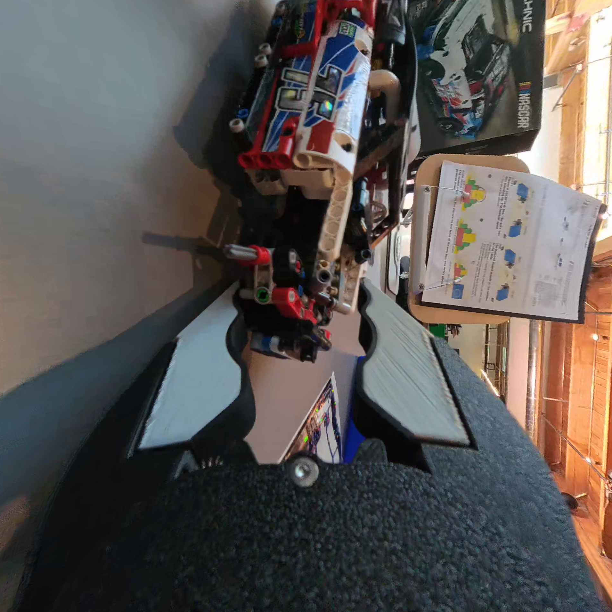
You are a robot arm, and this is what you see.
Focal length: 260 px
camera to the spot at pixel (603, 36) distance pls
4633 millimeters.

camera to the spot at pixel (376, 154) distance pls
120 millimeters.

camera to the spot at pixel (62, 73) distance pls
79 millimeters.

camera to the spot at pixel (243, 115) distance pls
115 millimeters.

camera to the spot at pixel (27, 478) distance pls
76 millimeters.

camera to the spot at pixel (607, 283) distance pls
4602 millimeters.

